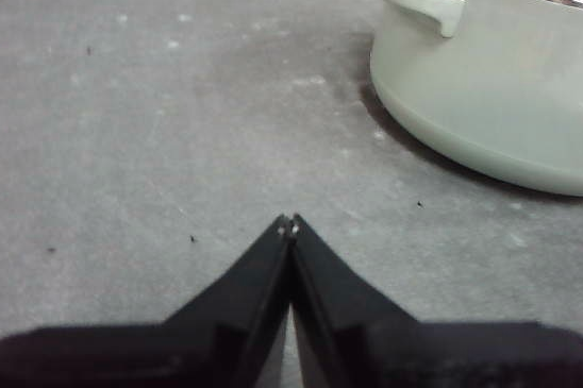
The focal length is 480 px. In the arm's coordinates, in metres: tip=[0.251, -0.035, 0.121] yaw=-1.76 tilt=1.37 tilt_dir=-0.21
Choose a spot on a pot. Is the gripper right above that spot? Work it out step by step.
Pot: at (494, 68)
Spot straight below the gripper: below the picture
Gap right in the picture ≈ 0.122 m
Gap up in the picture ≈ 0.164 m
Picture right, in the arm's axes = (cos(yaw), sin(yaw)) = (cos(-1.76), sin(-1.76)) = (-0.188, -0.982)
Picture up, in the arm's axes = (-sin(yaw), cos(yaw)) = (0.982, -0.188)
Move = gap right × picture right + gap up × picture up = 0.122 × (-0.188, -0.982) + 0.164 × (0.982, -0.188) = (0.138, -0.151) m
New position = tip + move = (0.251, -0.035) + (0.138, -0.151) = (0.389, -0.186) m
Length of the move = √(0.138² + (-0.151)²) = 0.205 m
Lined up (within 0.02 m)? 0.205 ≥ 0.02, so no
